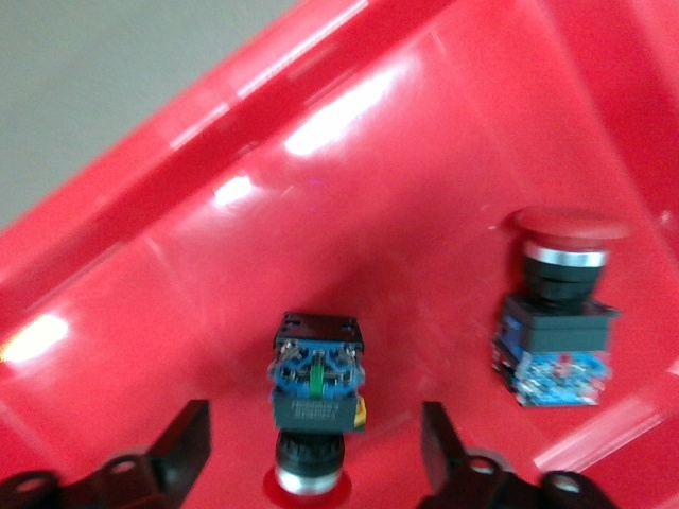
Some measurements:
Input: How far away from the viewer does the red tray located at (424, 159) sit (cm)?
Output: 17.0
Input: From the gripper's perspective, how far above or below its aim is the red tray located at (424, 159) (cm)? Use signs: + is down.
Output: -10.2
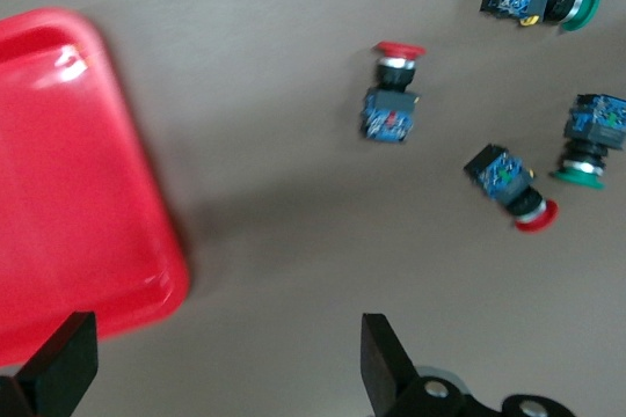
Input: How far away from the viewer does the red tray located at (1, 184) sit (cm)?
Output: 37.2
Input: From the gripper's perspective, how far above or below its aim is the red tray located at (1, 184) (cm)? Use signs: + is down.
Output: -1.8
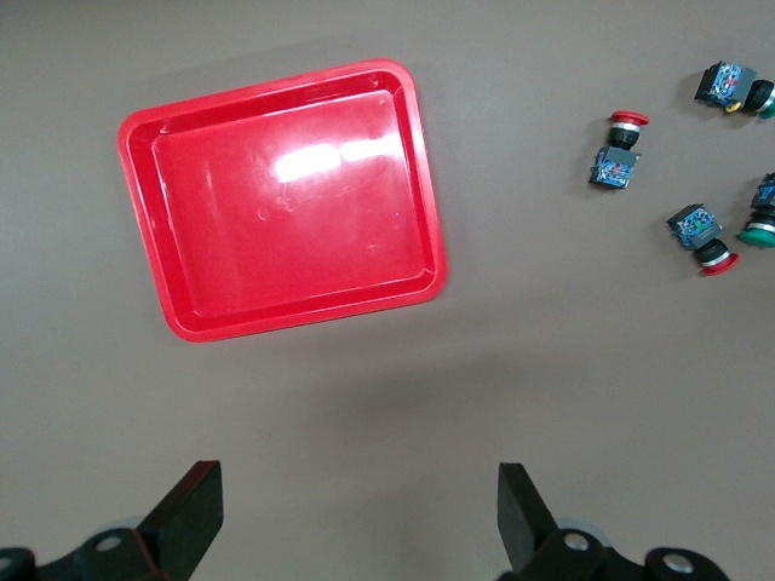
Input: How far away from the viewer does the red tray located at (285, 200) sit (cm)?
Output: 54.2
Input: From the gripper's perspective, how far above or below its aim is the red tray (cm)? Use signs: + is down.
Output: -13.9
